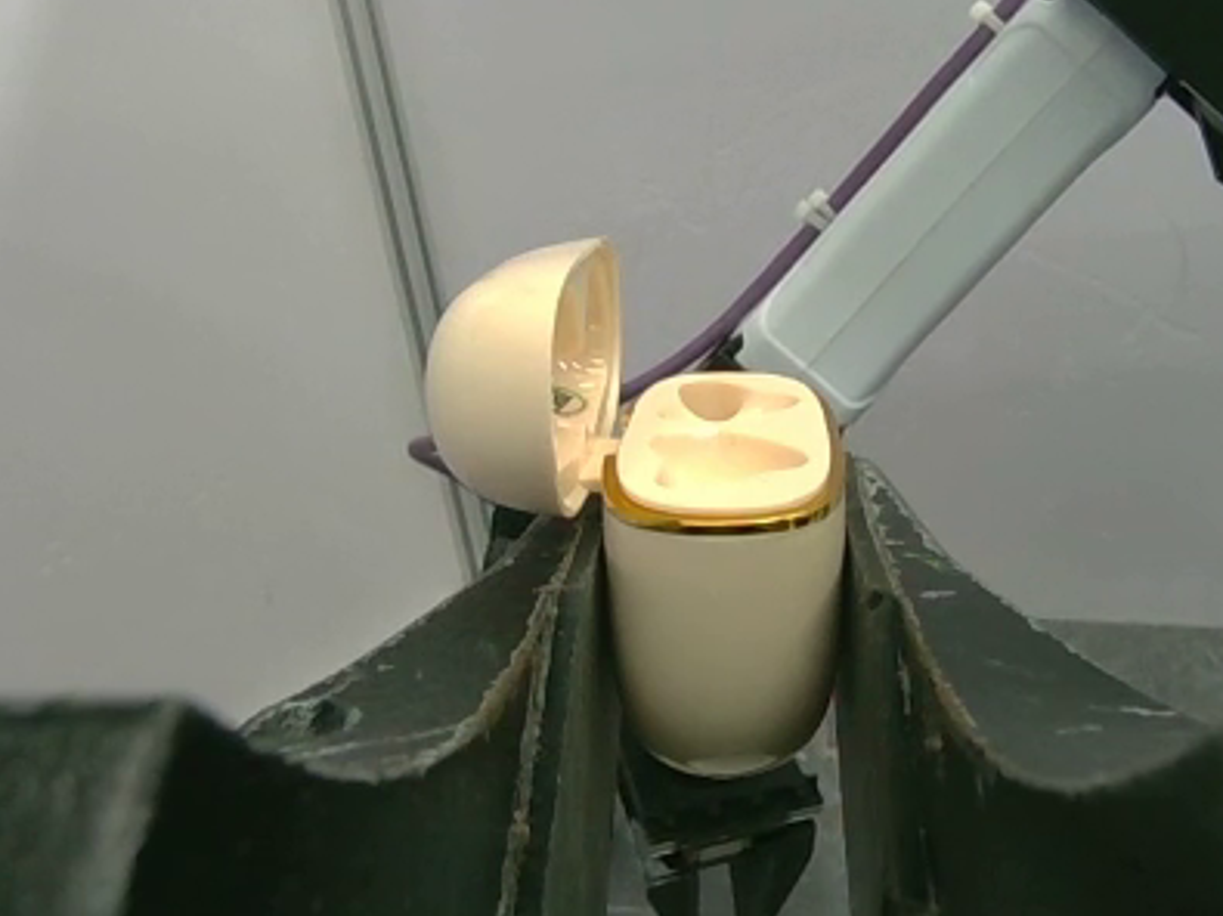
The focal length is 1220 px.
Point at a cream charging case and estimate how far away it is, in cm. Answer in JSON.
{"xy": [719, 481], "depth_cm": 11.1}
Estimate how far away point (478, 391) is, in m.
0.10
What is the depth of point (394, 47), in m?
0.98
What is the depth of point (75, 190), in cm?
76.6
